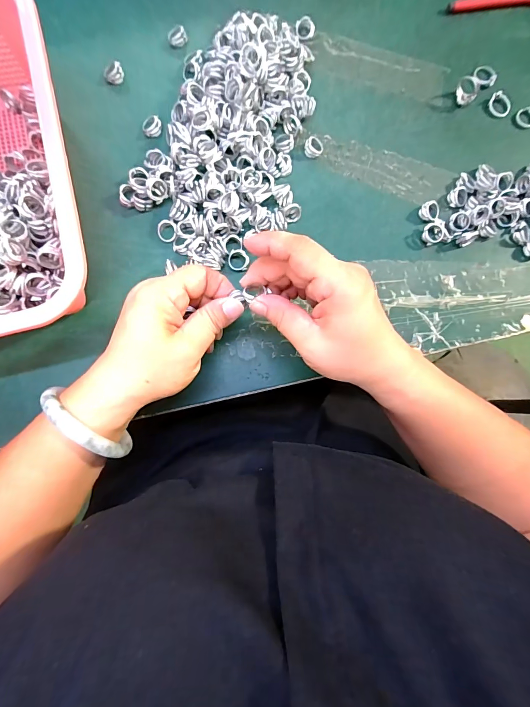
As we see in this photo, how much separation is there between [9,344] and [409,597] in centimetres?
32.5

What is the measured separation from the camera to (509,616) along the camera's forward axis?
0.142 metres

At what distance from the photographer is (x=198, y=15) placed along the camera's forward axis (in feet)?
1.106

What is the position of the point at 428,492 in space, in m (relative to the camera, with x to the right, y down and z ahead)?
(0.093, 0.079, 0.195)

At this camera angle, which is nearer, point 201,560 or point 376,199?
point 201,560

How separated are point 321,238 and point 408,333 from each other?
11.6 centimetres

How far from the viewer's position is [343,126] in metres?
0.328

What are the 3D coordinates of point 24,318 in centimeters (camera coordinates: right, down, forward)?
(-15.0, -2.2, 21.3)

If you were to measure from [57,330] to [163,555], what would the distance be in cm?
21.2

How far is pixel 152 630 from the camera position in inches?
5.34

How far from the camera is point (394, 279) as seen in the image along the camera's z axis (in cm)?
30.9

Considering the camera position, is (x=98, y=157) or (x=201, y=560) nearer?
(x=201, y=560)

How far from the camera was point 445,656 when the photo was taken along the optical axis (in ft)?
0.428

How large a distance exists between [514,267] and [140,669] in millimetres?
388

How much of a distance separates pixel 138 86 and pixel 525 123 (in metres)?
0.375

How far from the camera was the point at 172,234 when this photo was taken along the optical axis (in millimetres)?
301

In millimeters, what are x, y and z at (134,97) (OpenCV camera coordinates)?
(-123, -242, 323)

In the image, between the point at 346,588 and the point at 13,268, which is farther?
the point at 13,268

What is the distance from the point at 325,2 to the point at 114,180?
28.2cm

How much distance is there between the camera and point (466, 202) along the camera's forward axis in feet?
1.045

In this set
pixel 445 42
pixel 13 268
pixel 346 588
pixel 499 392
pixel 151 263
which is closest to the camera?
pixel 346 588

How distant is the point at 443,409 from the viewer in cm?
23.4

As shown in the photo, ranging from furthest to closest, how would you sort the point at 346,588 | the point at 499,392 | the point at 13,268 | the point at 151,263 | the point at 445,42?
the point at 499,392 → the point at 445,42 → the point at 151,263 → the point at 13,268 → the point at 346,588
